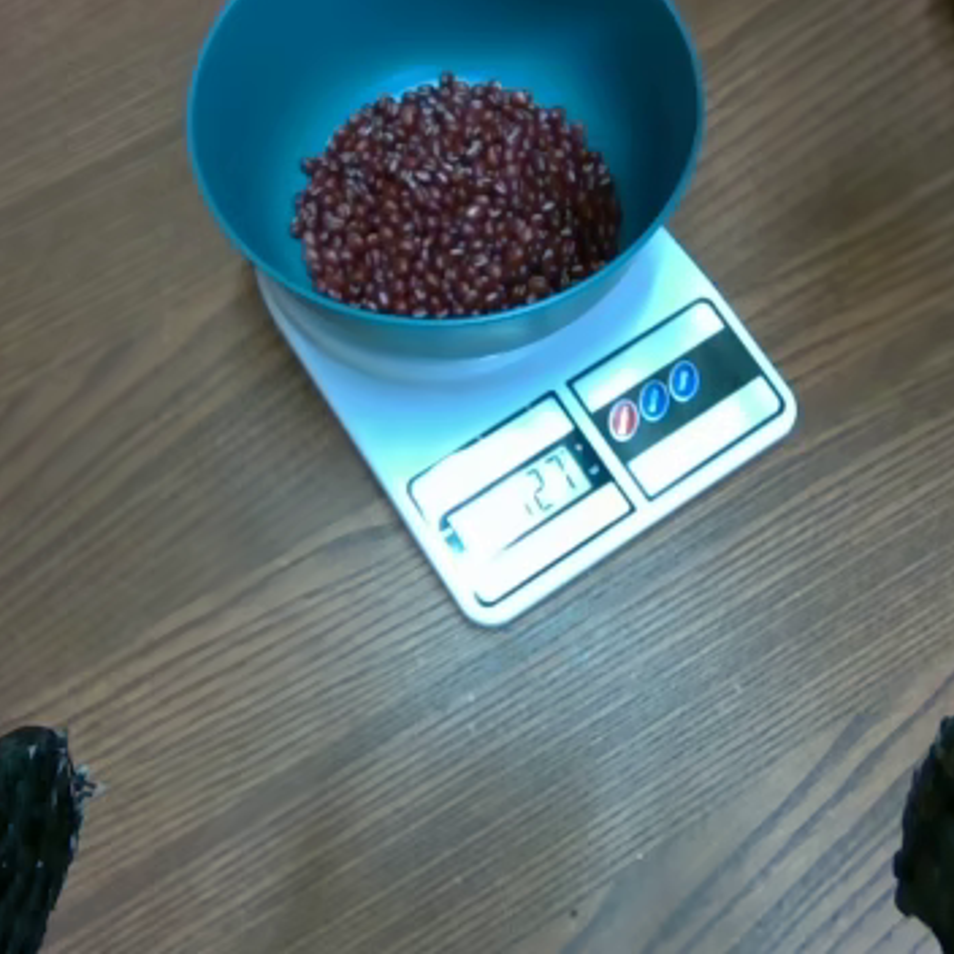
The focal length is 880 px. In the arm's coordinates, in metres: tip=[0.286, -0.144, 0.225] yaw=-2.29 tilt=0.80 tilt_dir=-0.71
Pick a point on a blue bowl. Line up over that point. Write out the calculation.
Blue bowl: pixel (323, 44)
Spot straight below the gripper: (509, 782)
Error right in the picture ≈ -0.070 m
Error up in the picture ≈ 0.258 m
Picture right, in the arm's axes = (cos(yaw), sin(yaw)) = (cos(-2.29), sin(-2.29)) = (-0.659, -0.752)
Picture up, in the arm's axes = (-sin(yaw), cos(yaw)) = (0.752, -0.659)
Move = error right * picture right + error up * picture up = -0.070 * (-0.659, -0.752) + 0.258 * (0.752, -0.659) = (0.240, -0.117) m
Target = tip + move = (0.286, -0.144) + (0.240, -0.117) = (0.526, -0.261) m
Distance to move = sqrt(0.240^2 + (-0.117)^2) = 0.267 m
Lined up to begin with (within 0.02 m)? 0.267 >= 0.02, so no
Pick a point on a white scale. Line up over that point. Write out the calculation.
White scale: pixel (540, 448)
Spot straight below the gripper: (509, 782)
Error right in the picture ≈ 0.011 m
Error up in the picture ≈ 0.120 m
Picture right, in the arm's axes = (cos(yaw), sin(yaw)) = (cos(-2.29), sin(-2.29)) = (-0.659, -0.752)
Picture up, in the arm's axes = (-sin(yaw), cos(yaw)) = (0.752, -0.659)
Move = error right * picture right + error up * picture up = 0.011 * (-0.659, -0.752) + 0.120 * (0.752, -0.659) = (0.083, -0.087) m
Target = tip + move = (0.286, -0.144) + (0.083, -0.087) = (0.369, -0.231) m
Distance to move = sqrt(0.083^2 + (-0.087)^2) = 0.120 m
Lined up to begin with (within 0.02 m)? 0.120 >= 0.02, so no
